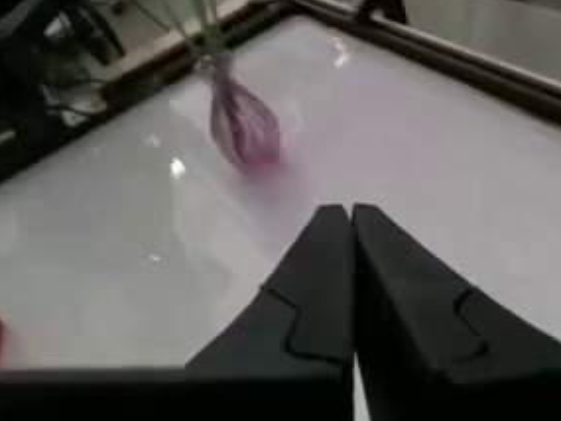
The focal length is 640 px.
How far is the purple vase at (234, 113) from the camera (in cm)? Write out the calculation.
True size ≈ 5.3 cm
Opposite edges: (211, 132), (256, 97)
Apparent size = √((256 − 211)² + (132 − 97)²) = 57 px
Depth = focal length × true size ÷ apparent size = 640 × 5.3 ÷ 57 = 59.5 cm
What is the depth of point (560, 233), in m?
0.42
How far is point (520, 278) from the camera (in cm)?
40.2
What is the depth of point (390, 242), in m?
0.09
